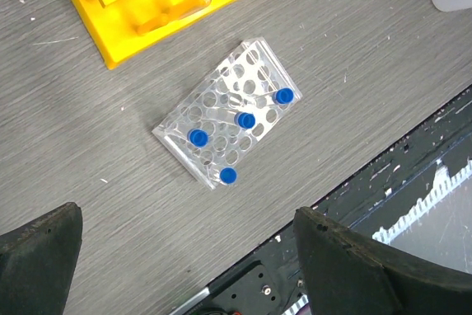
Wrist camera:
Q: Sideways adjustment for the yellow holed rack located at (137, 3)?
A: Left: 0.043 m.
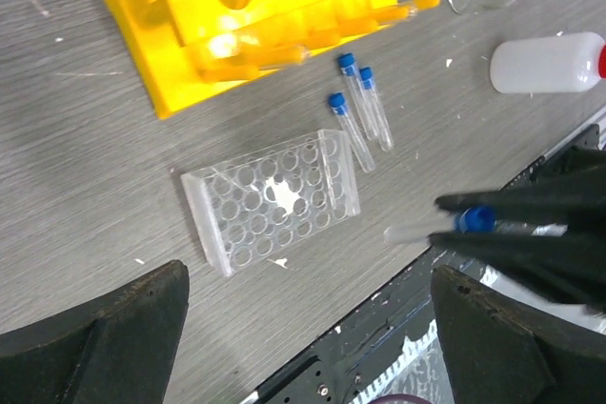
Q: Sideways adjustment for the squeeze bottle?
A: Right: 0.252 m.
